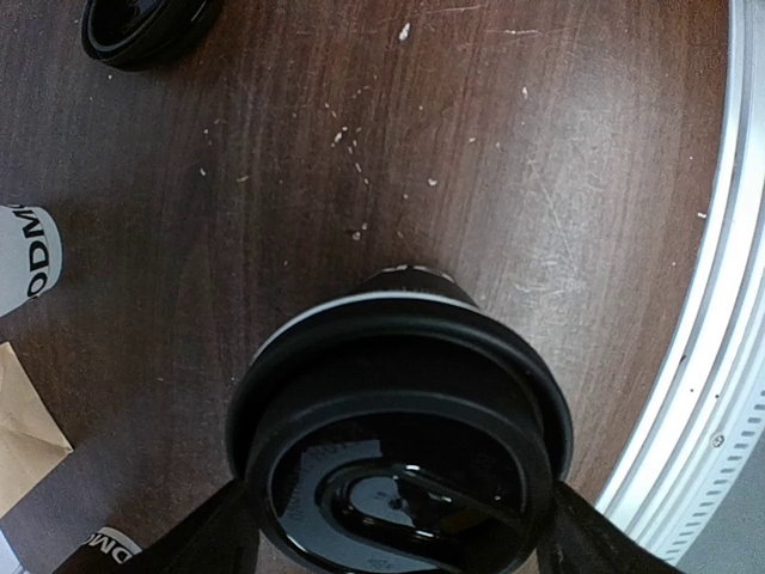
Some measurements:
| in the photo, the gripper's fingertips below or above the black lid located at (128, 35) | below |
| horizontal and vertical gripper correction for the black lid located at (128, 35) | 4.9 inches to the left, then 5.7 inches up |
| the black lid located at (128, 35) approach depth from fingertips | 4.1 inches |
